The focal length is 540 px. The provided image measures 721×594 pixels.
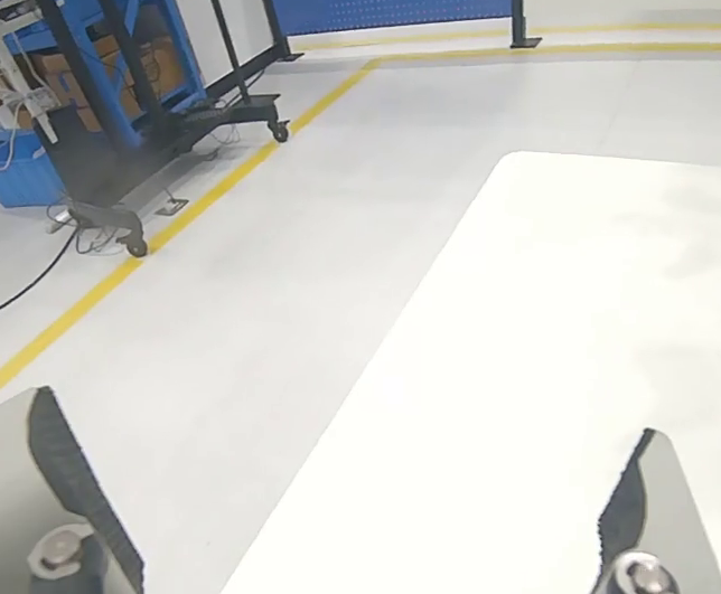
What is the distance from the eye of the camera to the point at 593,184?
2.279 feet

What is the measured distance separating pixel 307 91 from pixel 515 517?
10.566ft

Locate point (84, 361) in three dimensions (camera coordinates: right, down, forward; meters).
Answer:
(-0.855, 0.195, 1.635)

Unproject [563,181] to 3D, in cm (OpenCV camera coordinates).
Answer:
(25.6, -14.3, 71.0)

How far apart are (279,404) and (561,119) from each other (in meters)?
1.732

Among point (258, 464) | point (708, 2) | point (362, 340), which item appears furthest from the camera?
point (708, 2)

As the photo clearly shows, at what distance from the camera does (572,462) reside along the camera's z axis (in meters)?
0.384

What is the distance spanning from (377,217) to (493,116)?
0.855m

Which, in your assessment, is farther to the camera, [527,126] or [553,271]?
[527,126]

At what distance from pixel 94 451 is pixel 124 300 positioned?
2.224 ft

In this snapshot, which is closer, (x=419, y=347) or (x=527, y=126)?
(x=419, y=347)

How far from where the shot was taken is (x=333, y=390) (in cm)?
133.6

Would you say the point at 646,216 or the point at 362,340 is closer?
the point at 646,216

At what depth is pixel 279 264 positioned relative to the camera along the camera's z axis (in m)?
1.861

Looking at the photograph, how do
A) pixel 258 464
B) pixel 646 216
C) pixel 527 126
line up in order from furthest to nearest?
pixel 527 126, pixel 258 464, pixel 646 216

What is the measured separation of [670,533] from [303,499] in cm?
33.6

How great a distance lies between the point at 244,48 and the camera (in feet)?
11.806

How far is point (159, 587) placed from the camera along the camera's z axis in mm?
981

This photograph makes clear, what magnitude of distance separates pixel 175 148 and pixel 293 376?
5.139 ft

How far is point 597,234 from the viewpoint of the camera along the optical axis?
2.006 ft

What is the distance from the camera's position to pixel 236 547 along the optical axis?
1.029 meters

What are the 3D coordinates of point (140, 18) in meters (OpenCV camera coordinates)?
(-1.099, -1.380, 2.916)

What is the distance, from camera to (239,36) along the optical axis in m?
3.534
